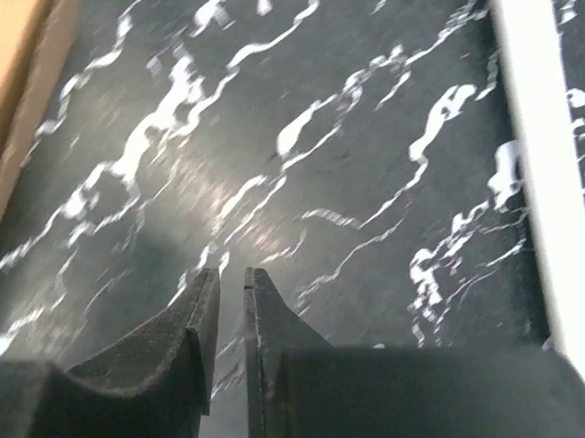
Q: Where is the white pipe at (523, 14) left-right relative to the gripper fingers, and how far?
A: 14.5 centimetres left B: 14.5 centimetres right
A: B
Q: What distance along the pointing axis separates the jaws from the white pipe at (523, 14)?
A: 36.1 centimetres B: 15.5 centimetres C: 23.7 centimetres
A: B
